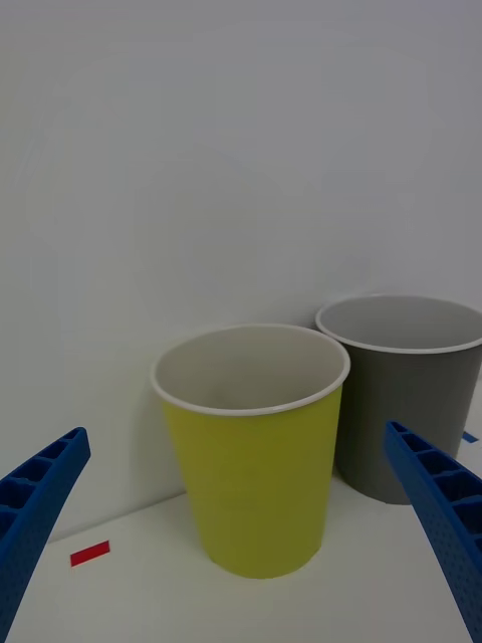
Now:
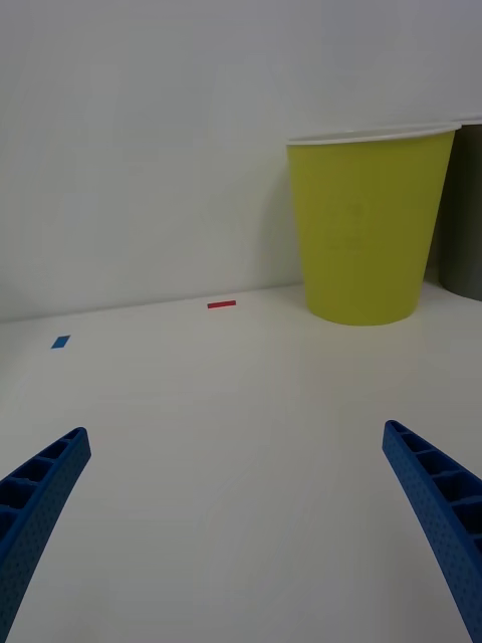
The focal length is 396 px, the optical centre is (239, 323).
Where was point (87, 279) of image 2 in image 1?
out of view
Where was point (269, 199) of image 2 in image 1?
[142, 411]
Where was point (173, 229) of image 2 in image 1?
[13, 468]
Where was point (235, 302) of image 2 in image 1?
[108, 546]
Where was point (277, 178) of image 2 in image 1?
[150, 387]
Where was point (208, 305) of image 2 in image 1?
[71, 559]
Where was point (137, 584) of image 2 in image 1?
out of view
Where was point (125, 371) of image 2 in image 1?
out of view
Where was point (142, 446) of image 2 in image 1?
out of view
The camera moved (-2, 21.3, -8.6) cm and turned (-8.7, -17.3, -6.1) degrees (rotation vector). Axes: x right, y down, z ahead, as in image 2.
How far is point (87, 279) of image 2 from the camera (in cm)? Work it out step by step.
In image 1: out of view, so can't triangulate
Depth ≈ 62.9 cm
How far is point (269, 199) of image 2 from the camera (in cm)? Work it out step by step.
In image 1: (142, 411)
Lens distortion: small
Corrected for the turn = (142, 411) rotated by (8.7, 17.3, 6.1) degrees = (259, 344)
Shift in y = 344 − 199 = 145 px
Pixels from centre = 344 − 323 = 21 px
Depth = (focal length × move down − pixels from centre × move ahead) ÷ shift = (396 × 21.3 − 21 × (-8.6)) ÷ 145 = (8434.8 − (-180.6)) ÷ 145 = 8615.4 ÷ 145 = 59.4 cm
